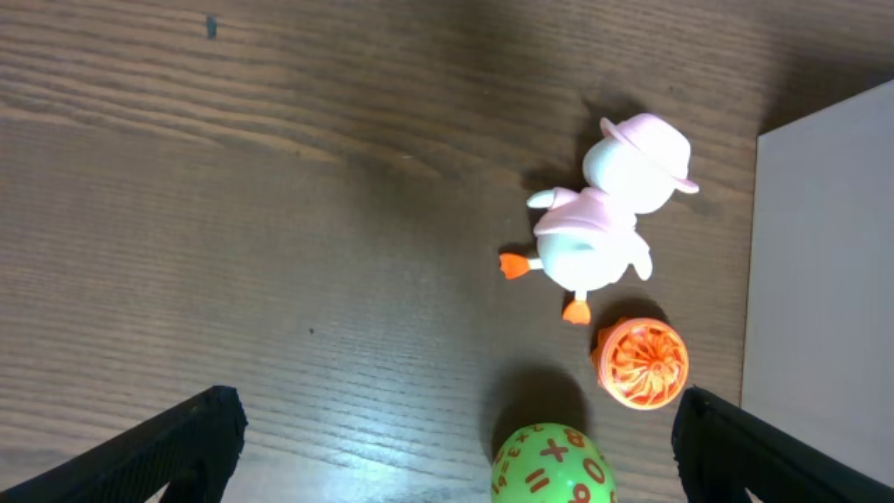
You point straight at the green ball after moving 50 millimeters right and 118 millimeters down.
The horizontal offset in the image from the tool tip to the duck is 73 millimeters right.
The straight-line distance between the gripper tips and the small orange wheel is 197 millimeters.
